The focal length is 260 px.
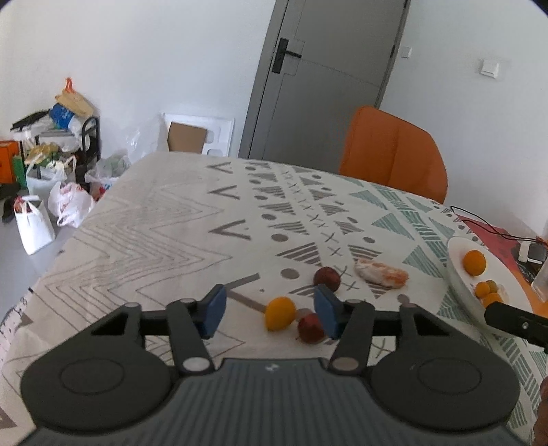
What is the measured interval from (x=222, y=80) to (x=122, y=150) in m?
0.752

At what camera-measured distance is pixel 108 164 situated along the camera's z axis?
4.067 ft

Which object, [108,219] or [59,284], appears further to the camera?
[108,219]

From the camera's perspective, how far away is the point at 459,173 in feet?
3.076

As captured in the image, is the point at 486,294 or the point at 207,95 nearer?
the point at 486,294

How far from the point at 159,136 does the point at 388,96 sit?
1502 millimetres

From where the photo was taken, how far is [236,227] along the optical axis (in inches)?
10.94

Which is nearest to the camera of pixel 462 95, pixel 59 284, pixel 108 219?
pixel 59 284

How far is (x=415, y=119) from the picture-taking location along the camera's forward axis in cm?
122.2

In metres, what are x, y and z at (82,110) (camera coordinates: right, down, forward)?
(-1.155, -0.722, 1.104)

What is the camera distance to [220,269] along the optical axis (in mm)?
222

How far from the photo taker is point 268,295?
0.697 ft

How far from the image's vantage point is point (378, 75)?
4.653ft

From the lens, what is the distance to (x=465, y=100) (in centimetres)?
84.5

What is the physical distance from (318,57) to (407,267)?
1523mm

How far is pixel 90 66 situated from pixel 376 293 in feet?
6.155

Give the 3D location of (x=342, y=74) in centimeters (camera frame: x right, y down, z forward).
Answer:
(45.7, -100.8, 139.6)

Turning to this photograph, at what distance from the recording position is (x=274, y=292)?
0.217 m

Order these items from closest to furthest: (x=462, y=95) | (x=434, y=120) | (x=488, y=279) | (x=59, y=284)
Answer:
(x=59, y=284), (x=488, y=279), (x=462, y=95), (x=434, y=120)

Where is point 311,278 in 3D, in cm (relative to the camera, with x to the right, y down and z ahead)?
(3.8, 4.8, 24.5)

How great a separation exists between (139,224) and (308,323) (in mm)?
193

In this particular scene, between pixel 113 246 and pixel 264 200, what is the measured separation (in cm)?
20.3

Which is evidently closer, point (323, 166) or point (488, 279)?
point (488, 279)
